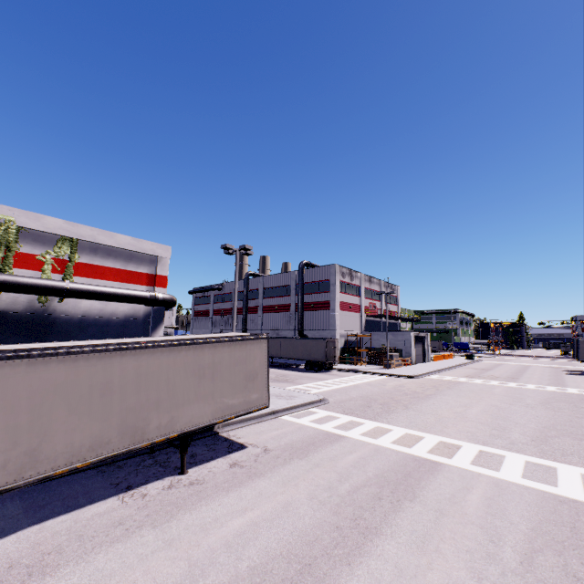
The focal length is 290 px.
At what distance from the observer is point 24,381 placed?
6.21m

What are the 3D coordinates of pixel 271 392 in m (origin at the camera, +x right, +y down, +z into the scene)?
(-1.42, 6.99, 20.25)

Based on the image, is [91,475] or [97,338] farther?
[97,338]

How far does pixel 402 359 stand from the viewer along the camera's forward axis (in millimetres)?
42219

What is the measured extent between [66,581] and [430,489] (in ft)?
27.6

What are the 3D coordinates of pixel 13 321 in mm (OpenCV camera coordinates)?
(-15887, 1690, 16641)

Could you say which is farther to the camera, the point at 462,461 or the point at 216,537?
the point at 462,461

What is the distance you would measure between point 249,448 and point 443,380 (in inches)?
1001

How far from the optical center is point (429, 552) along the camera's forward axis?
581 centimetres

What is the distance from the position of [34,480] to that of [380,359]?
138 ft

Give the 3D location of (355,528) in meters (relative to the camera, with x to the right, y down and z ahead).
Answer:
(1.41, 5.26, 6.48)

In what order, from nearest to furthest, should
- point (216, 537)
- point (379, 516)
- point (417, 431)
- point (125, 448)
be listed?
point (216, 537)
point (379, 516)
point (125, 448)
point (417, 431)

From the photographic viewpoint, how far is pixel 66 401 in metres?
6.71

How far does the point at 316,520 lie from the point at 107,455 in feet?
17.3

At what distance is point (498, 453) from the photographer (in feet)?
36.1

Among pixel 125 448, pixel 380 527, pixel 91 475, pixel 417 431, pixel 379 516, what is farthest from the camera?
pixel 417 431

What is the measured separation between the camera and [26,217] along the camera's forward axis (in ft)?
56.5

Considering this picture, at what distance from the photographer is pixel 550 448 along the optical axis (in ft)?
38.0

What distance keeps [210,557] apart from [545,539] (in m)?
7.02

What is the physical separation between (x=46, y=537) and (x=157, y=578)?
2850 millimetres

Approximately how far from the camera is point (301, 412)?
16.2 m

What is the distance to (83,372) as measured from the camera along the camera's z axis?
23.0 ft

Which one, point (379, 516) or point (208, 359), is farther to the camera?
point (208, 359)
